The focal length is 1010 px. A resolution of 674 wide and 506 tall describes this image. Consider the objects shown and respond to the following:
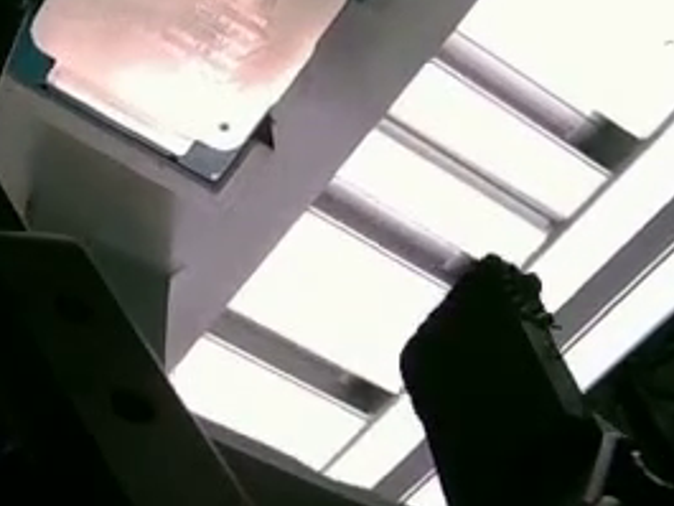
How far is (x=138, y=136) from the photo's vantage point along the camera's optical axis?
17.9 cm

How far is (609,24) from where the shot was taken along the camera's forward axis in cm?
19.9

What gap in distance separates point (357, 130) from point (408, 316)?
54 millimetres

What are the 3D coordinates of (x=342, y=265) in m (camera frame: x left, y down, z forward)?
(-0.001, 0.003, 0.224)

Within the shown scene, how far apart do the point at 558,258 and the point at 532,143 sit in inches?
1.16

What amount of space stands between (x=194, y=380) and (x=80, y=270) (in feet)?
0.49

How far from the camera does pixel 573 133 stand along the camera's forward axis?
0.21 metres

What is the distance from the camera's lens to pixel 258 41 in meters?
0.17

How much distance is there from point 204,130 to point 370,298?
6.9 centimetres

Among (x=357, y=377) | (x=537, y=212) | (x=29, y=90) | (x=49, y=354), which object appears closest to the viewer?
(x=49, y=354)

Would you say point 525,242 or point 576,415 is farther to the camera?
point 525,242

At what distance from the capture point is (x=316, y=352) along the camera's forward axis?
237 mm

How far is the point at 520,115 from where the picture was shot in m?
0.21

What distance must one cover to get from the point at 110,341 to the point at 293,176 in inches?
4.71

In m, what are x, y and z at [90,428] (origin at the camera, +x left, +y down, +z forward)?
(0.018, 0.013, 0.073)

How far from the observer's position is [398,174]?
21.3 centimetres

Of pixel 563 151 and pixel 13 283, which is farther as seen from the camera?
pixel 563 151

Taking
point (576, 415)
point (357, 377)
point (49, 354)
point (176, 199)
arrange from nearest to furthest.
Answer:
point (49, 354)
point (576, 415)
point (176, 199)
point (357, 377)

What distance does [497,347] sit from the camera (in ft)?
0.47

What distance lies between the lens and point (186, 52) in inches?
6.63

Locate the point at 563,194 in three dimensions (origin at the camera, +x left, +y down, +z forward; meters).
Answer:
(-0.046, -0.012, 0.220)

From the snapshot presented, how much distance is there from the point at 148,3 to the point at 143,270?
0.207 ft

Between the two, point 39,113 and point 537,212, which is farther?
point 537,212
